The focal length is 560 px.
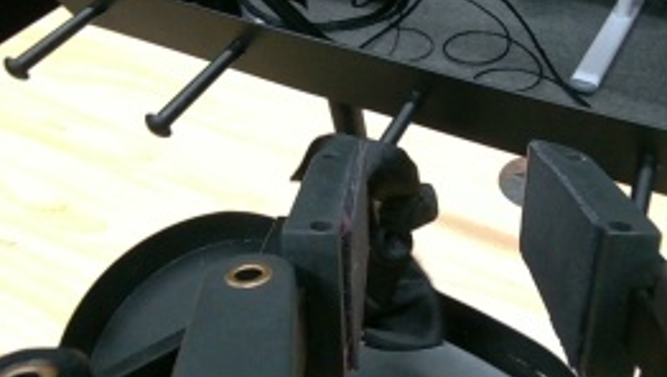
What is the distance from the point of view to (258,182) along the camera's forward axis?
0.410 meters

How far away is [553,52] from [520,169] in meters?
1.196

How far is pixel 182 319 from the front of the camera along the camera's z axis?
1.122ft

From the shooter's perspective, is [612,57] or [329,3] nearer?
[612,57]

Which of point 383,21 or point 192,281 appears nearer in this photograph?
point 192,281

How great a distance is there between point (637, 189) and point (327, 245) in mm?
93

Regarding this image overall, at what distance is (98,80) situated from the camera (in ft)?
1.739

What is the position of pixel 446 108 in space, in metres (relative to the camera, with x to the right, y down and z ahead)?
(0.033, -0.024, 0.159)

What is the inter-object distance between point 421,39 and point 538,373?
139.3cm

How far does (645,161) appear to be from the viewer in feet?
0.435

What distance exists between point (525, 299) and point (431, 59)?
1256mm

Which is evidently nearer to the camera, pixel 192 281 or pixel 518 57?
pixel 192 281

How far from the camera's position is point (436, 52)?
1.505 metres

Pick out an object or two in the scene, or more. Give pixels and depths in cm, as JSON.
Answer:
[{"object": "bar", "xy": [372, 75], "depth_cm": 16.5}]

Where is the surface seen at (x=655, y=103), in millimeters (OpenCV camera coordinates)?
(776, -205, 1242)

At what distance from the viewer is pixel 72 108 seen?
1.662ft

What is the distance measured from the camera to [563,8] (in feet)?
5.069

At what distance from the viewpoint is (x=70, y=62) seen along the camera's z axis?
1.829 ft
